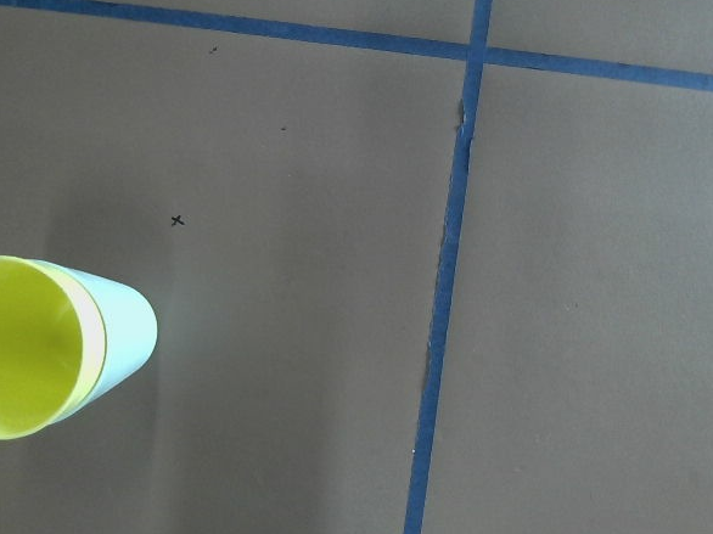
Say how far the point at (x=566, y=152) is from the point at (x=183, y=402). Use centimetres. 27.5
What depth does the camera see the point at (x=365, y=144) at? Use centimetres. 34.1
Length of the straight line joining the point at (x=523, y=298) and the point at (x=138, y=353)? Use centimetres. 22.3
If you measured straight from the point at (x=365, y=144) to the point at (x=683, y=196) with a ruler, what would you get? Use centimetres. 19.3
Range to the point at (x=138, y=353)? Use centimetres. 31.0
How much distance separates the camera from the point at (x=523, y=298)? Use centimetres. 33.4
